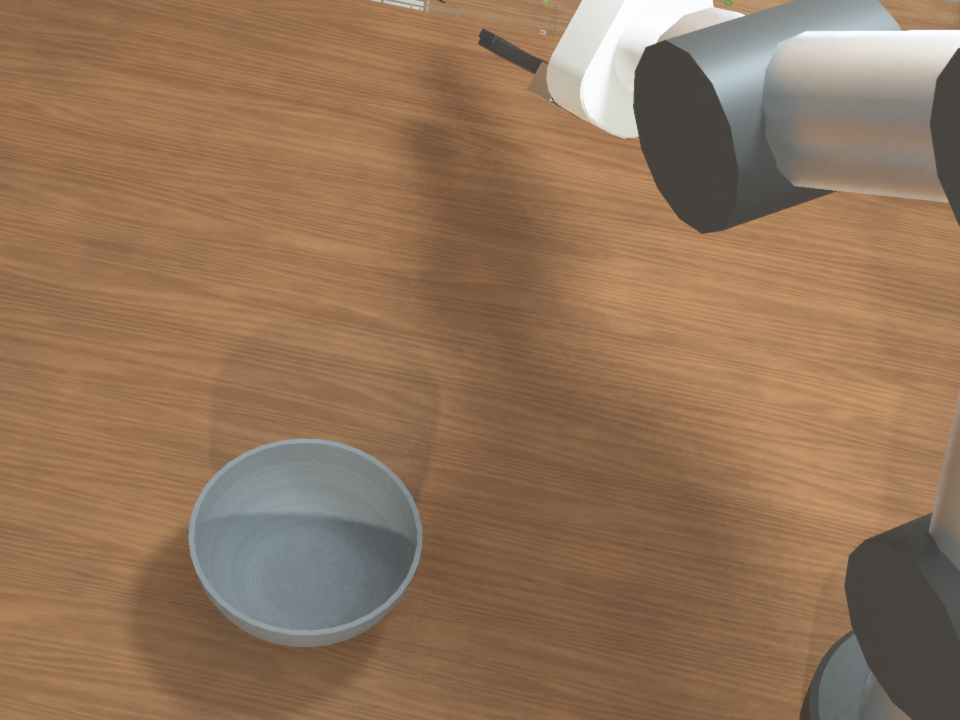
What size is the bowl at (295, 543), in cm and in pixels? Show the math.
Real size ≈ 12.6 cm
Edges: (189, 543), (421, 543)
Size in the image = 421 - 189 = 232 px
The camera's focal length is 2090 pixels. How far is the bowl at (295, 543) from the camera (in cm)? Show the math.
Distance = focal length * real size / size in the image = 2090 * 12.6 / 232 = 113.5 cm
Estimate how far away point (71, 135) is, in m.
1.37
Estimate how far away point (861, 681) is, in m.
1.13
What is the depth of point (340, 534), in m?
1.19
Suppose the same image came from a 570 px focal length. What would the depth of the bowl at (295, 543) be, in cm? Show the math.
Distance = focal length * real size / size in the image = 570 * 12.6 / 232 = 31.0 cm
